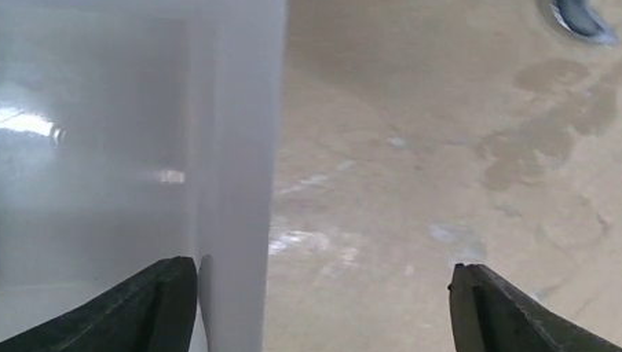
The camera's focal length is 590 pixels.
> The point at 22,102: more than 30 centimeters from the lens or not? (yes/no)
No.
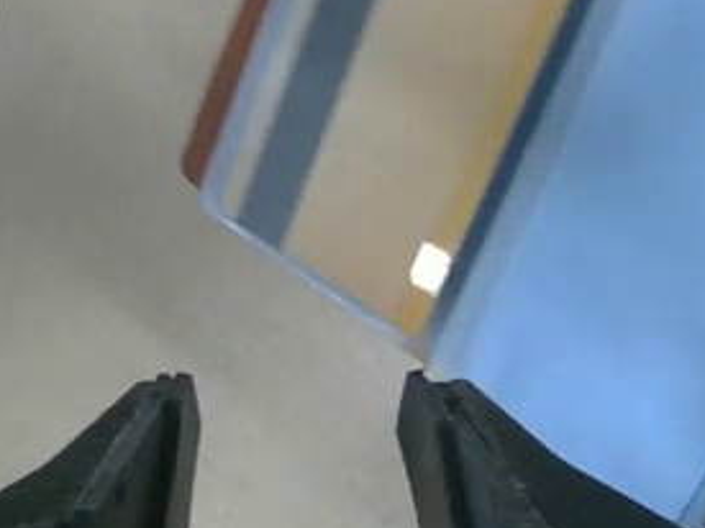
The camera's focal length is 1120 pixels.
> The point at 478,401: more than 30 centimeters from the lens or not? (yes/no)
No.
